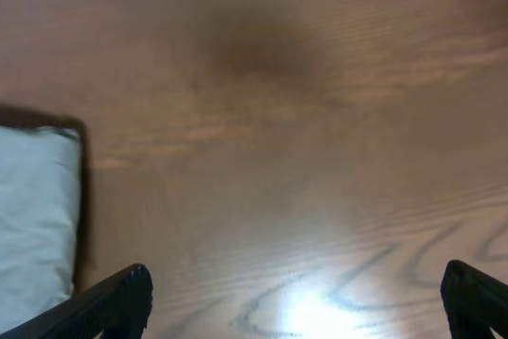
### Does the white cloth at (34,185) lie closer than 20 inches to the tips of the claw?
yes

